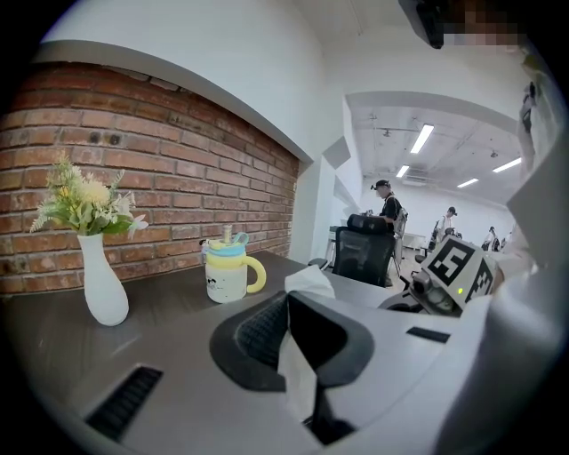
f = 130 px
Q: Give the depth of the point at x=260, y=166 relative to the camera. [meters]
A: Around 0.706 meters.
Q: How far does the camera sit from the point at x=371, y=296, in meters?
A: Close to 0.421 meters.
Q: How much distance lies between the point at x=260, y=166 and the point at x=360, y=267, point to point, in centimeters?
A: About 106.5 centimeters, straight-line.
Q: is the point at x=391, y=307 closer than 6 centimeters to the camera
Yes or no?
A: No
